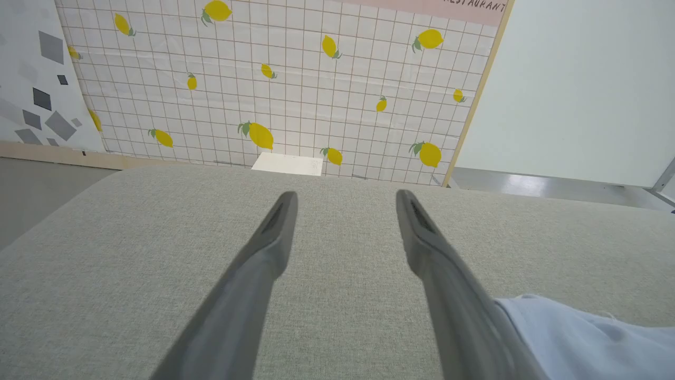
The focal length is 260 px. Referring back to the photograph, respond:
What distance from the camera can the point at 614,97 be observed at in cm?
93.6

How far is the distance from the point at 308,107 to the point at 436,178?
1.743 feet

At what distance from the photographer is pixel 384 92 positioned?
2.605ft

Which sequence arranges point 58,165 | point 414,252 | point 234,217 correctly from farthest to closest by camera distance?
point 58,165, point 234,217, point 414,252

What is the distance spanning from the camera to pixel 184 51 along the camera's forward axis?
735 millimetres

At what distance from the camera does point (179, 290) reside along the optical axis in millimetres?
209

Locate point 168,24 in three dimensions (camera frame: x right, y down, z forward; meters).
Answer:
(-0.469, -0.437, 0.695)

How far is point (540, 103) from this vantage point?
956mm

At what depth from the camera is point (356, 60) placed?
747 mm

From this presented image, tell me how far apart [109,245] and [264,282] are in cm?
26.5

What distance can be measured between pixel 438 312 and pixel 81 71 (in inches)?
45.05

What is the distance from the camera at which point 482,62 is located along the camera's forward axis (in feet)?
2.440

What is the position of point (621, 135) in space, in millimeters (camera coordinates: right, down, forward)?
(1202, -187, 1017)

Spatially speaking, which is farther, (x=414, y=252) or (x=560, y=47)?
(x=560, y=47)

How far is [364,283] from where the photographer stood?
231mm

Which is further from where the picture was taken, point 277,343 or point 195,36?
point 195,36

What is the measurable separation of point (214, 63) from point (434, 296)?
0.874 metres

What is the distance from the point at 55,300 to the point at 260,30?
0.729 metres

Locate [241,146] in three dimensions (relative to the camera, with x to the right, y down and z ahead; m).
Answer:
(-0.334, -0.120, 0.902)

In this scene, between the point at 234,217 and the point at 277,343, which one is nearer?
the point at 277,343

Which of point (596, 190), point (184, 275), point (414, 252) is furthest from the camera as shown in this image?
point (596, 190)

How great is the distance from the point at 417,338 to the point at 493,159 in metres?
1.101

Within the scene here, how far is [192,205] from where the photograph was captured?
0.310 metres
